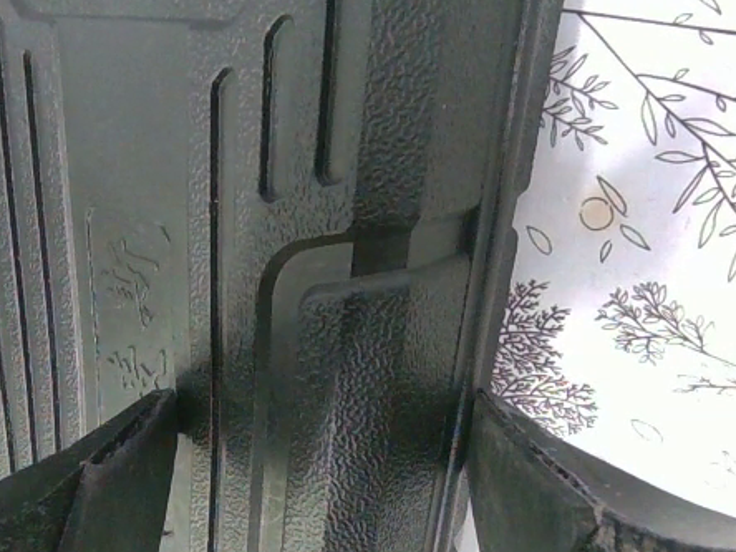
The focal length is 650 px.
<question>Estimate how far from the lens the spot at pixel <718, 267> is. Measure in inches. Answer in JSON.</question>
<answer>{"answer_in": 5.4}</answer>
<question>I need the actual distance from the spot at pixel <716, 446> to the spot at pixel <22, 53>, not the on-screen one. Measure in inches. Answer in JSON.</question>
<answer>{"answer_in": 6.9}</answer>
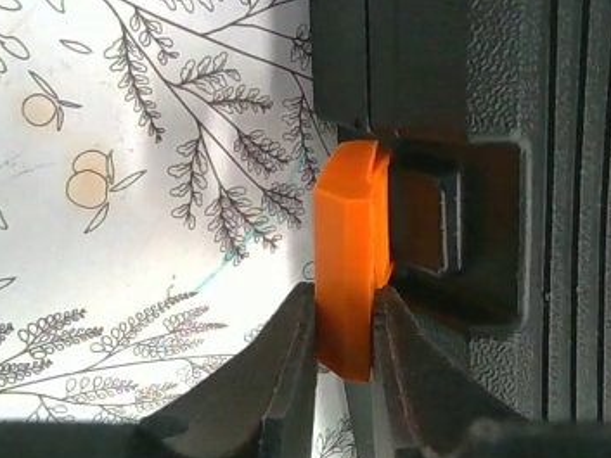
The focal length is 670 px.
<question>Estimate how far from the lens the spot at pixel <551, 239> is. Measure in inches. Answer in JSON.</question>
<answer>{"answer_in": 6.0}</answer>
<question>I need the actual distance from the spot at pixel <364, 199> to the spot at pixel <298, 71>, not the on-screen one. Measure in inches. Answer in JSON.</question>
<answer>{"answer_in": 2.6}</answer>
